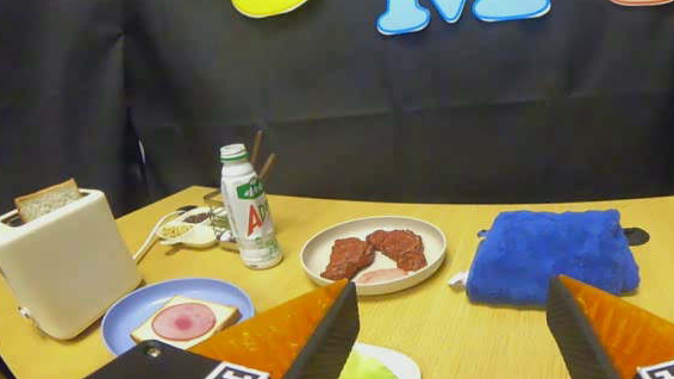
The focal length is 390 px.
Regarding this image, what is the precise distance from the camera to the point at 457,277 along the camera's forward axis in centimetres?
46.0

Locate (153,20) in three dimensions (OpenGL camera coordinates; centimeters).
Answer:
(-57.8, 50.7, -94.9)

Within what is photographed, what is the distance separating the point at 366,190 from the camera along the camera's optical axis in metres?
0.858

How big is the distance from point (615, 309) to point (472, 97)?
26.22 inches

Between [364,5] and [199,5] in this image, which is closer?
[364,5]

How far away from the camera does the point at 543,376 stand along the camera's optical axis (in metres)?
0.285

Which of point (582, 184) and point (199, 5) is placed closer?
point (582, 184)

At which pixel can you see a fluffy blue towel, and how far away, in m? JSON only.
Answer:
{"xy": [553, 255], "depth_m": 0.371}

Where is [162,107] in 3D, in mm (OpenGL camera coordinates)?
(-523, 239, -1037)

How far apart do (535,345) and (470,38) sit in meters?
0.610

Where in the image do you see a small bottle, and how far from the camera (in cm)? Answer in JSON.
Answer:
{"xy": [249, 209], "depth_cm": 55.0}

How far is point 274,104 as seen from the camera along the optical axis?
877 millimetres

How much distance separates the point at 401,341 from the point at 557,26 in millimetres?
649

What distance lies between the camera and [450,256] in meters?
0.536

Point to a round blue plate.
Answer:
(136, 315)

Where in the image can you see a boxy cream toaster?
[62,262]

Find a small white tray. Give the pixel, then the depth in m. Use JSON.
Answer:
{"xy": [398, 362], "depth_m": 0.343}

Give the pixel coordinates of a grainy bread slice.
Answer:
(47, 199)

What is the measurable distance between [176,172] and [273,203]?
1.349ft

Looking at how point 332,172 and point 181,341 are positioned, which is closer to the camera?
point 181,341

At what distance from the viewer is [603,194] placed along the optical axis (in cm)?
64.8

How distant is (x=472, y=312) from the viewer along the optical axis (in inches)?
16.21

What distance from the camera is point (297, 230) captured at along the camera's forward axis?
2.357 ft
